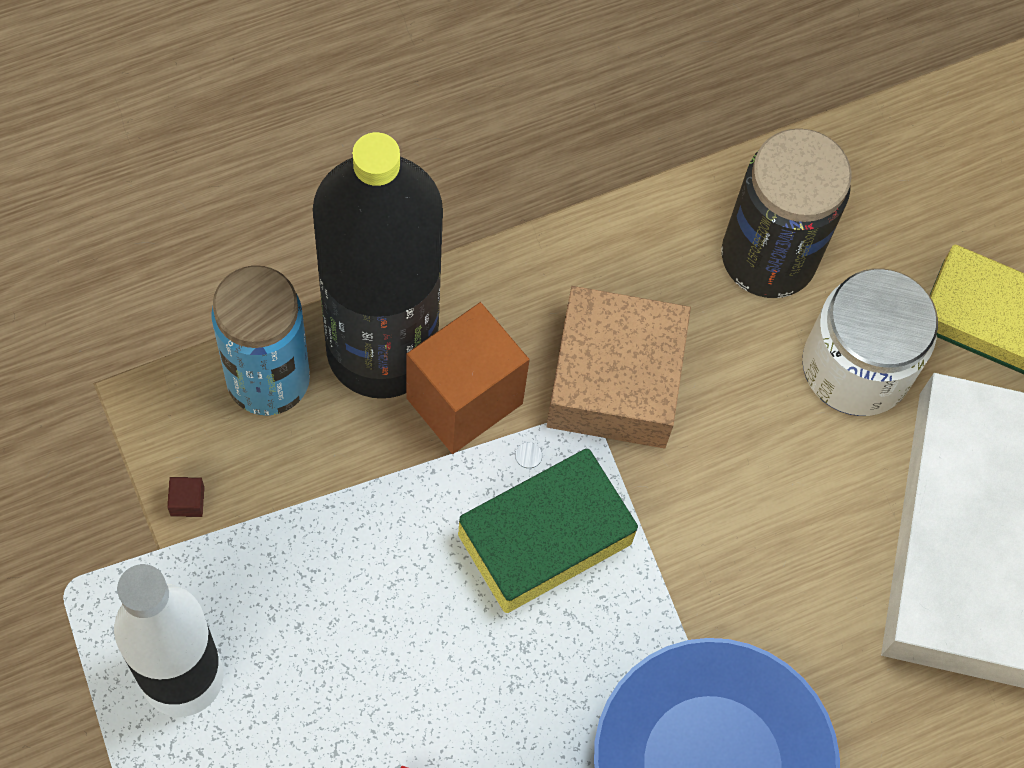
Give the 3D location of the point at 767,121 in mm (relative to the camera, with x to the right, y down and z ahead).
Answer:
(316, -324, 2359)

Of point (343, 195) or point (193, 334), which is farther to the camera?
point (193, 334)

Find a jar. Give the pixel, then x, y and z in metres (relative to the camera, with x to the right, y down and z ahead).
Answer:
(870, 342), at (0.267, -0.031, 1.421)

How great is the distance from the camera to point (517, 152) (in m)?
2.324

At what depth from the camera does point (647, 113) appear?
7.725ft

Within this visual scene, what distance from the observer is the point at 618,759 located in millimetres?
1374

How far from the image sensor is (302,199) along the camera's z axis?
7.497ft

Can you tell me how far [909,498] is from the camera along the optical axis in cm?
145.7

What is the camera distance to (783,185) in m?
1.412

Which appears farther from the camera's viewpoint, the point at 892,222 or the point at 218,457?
the point at 892,222

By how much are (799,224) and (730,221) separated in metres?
0.096

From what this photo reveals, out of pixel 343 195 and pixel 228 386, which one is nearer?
pixel 343 195

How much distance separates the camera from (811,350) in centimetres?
147.9

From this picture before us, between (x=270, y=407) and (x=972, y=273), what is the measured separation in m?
0.566

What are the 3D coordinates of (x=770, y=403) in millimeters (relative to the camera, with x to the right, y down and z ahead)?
(204, 15, 1504)

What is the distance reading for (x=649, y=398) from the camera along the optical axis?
1442mm

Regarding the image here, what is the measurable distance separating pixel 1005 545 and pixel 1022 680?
0.328 ft

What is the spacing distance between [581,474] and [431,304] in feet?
0.571
